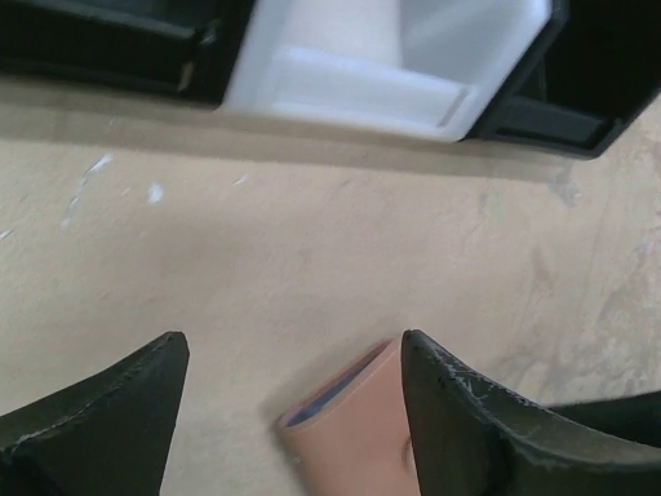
Operator: Along the viewing direction, how far away is the holder @ (353, 460)?
Robot: 8.6 inches
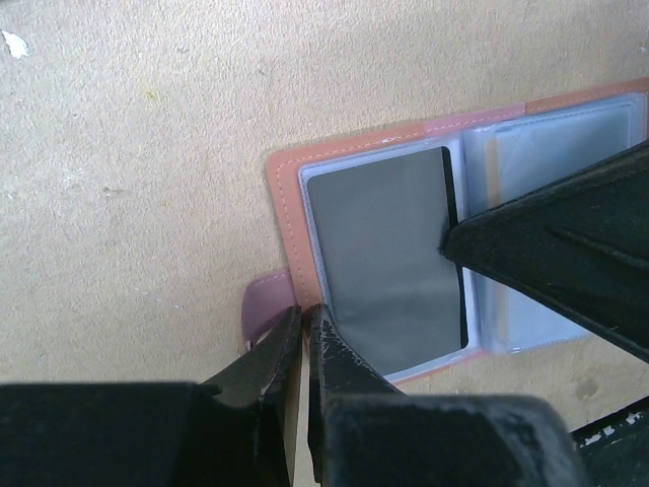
Operator: Along the viewing direction, how far away is point (403, 56)?
Robot: 5.4 inches
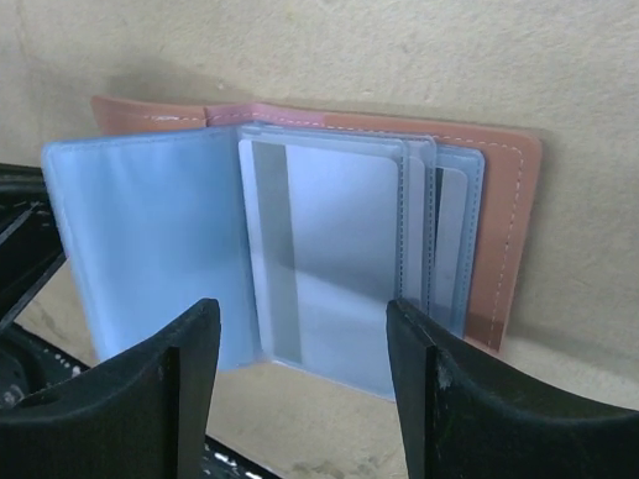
Operator: Along the viewing direction, how far away is the sleeved grey credit card @ (342, 245)?
Robot: 5.9 inches
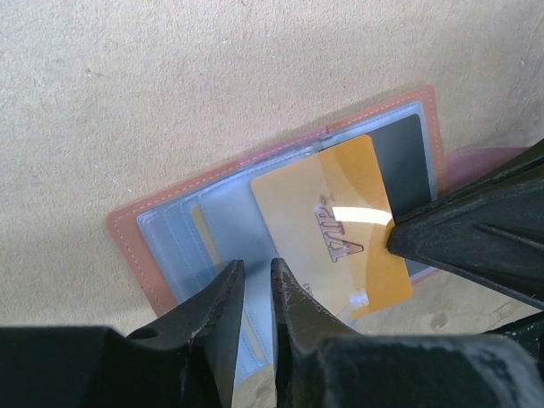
Operator: Along the viewing direction, how far away is the worktop @ (163, 79)?
Robot: 5.2 inches
